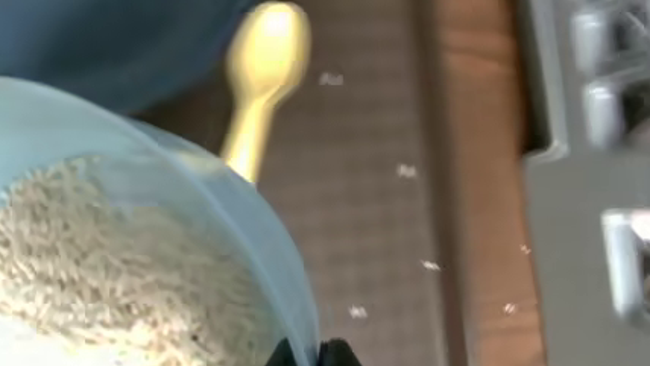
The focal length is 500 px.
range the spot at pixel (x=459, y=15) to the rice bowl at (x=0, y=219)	28.5 cm
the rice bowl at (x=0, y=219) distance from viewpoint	10.7 cm
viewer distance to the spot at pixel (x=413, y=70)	30.2 cm
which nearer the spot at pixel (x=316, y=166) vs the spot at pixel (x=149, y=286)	the spot at pixel (x=149, y=286)
